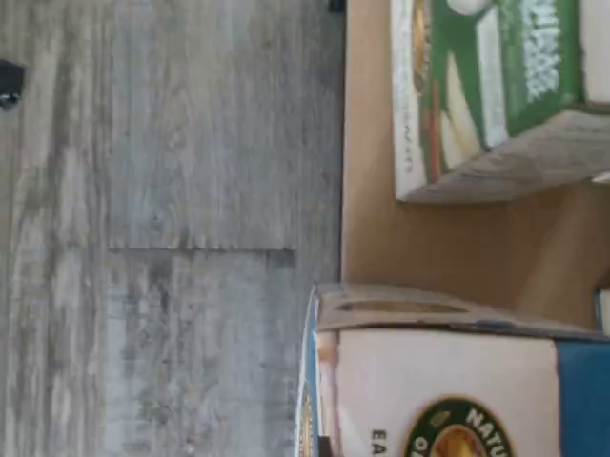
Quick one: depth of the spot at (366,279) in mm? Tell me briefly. Around 326 mm.
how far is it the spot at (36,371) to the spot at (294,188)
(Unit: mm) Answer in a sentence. I'd say 218 mm.
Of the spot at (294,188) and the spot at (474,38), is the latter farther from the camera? No
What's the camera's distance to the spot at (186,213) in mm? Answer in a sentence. The spot at (186,213) sits about 406 mm away.
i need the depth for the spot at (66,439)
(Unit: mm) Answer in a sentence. That's 397 mm.
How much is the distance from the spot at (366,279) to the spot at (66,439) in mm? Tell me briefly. Close to 241 mm.
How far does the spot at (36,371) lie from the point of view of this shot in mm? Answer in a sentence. It's 400 mm away.
